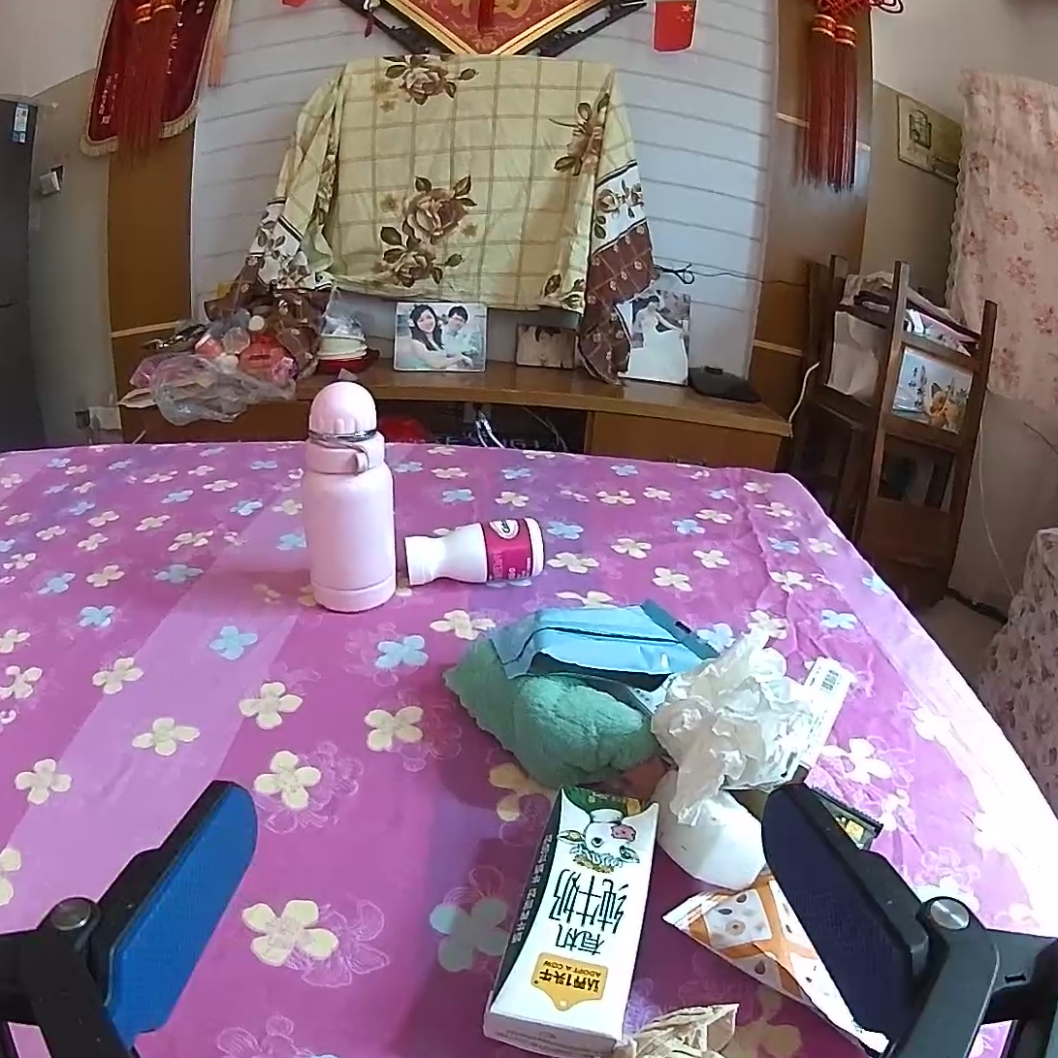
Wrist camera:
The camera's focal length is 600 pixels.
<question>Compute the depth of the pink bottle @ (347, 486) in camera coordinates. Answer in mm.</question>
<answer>392 millimetres.</answer>
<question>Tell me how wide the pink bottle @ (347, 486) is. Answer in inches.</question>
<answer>2.6 inches.</answer>
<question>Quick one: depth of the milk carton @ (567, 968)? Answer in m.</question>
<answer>0.188 metres.</answer>
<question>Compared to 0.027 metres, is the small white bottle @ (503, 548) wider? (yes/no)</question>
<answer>Yes.</answer>
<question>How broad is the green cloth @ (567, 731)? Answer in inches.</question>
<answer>2.1 inches.</answer>
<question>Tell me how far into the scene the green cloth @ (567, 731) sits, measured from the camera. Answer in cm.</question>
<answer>28.8 centimetres.</answer>
